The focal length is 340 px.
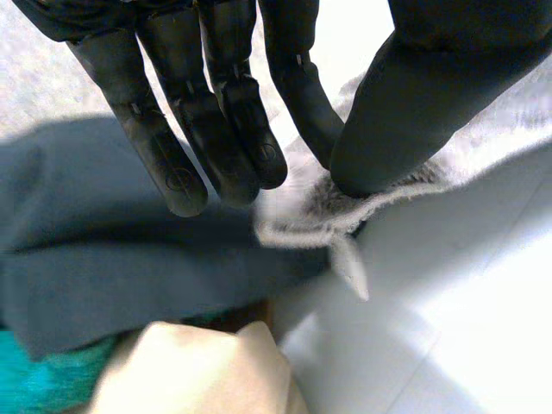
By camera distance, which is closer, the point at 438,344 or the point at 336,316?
the point at 438,344

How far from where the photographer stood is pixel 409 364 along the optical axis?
0.173 m

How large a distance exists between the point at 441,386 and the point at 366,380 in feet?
0.122

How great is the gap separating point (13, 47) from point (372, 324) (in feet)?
2.034

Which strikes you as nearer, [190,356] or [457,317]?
[190,356]

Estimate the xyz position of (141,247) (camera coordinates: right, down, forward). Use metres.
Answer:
(-0.081, 0.023, 0.201)

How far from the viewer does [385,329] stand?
19.3 centimetres

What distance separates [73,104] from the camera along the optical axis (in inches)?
21.38

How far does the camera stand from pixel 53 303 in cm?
17.7

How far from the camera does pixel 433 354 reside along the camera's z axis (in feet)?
0.556

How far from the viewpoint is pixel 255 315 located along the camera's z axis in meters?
0.256

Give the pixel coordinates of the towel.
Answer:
(302,216)

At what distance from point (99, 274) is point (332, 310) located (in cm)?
14.3

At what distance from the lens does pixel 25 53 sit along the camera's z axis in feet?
1.659

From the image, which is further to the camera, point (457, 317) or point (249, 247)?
point (249, 247)

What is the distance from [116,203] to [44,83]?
0.463 metres

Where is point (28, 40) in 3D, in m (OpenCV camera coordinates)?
(-0.373, -0.256, 0.505)

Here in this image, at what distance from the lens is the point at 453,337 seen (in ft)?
0.556
